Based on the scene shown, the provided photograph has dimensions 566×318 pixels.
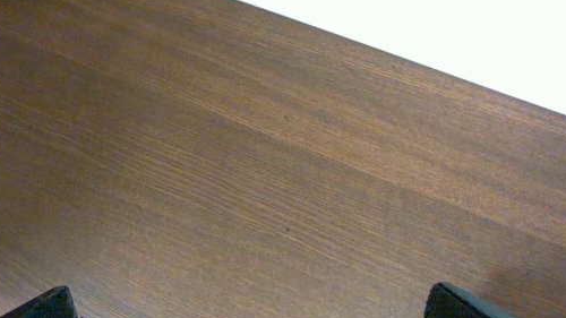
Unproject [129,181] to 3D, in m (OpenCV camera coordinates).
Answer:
(-0.175, 0.026, 0.407)

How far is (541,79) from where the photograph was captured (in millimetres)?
413

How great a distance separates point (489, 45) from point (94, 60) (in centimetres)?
44.2

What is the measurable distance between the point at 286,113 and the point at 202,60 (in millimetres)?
122

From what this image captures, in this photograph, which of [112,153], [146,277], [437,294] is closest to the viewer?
[437,294]

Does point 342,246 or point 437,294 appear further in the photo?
point 342,246

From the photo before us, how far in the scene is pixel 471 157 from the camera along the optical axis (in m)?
0.432

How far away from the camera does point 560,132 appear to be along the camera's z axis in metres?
0.444

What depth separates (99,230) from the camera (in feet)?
1.289

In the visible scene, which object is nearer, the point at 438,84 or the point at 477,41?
the point at 477,41

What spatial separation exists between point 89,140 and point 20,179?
9.0 centimetres

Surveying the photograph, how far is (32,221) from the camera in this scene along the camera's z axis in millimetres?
391

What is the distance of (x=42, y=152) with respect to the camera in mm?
409

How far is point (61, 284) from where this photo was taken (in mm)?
378

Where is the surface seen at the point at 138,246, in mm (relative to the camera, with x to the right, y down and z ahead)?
(-160, 96, 391)

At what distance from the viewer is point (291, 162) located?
0.421m

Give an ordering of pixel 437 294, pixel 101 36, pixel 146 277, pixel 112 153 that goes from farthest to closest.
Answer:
pixel 101 36 > pixel 112 153 > pixel 146 277 > pixel 437 294

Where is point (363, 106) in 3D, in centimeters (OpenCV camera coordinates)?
(9.3, -6.0, 44.0)

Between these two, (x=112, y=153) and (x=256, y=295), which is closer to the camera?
(x=256, y=295)

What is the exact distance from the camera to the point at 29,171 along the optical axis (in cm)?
40.3

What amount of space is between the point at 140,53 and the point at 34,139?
0.162 m

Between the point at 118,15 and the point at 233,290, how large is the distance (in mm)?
362

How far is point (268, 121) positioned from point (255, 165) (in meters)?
0.055
